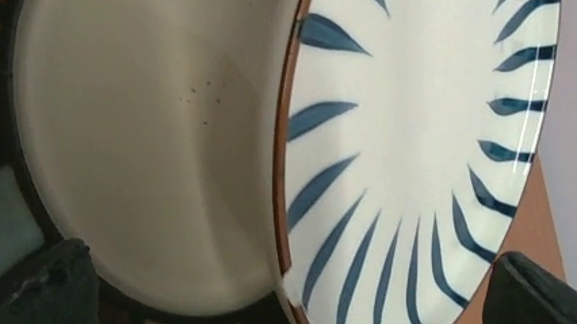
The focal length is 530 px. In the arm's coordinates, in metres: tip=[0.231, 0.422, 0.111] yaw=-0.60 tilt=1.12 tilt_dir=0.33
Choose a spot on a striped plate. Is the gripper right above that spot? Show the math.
Striped plate: pixel (419, 10)
Where the gripper would land: (38, 264)
Gap right in the image: about 0.079 m
Gap up in the image: about 0.083 m
Image right, in the arm's axes = (cos(yaw), sin(yaw)) = (cos(-0.60), sin(-0.60)) = (0.825, -0.565)
Image up, in the arm's axes = (-sin(yaw), cos(yaw)) = (0.565, 0.825)
Move = gap right * image right + gap up * image up = 0.079 * (0.825, -0.565) + 0.083 * (0.565, 0.825) = (0.112, 0.024) m
Target = tip + move = (0.231, 0.422) + (0.112, 0.024) = (0.343, 0.446) m
Length of the move = sqrt(0.112^2 + 0.024^2) = 0.115 m
Lined up (within 0.02 m)? 0.115 >= 0.02, so no
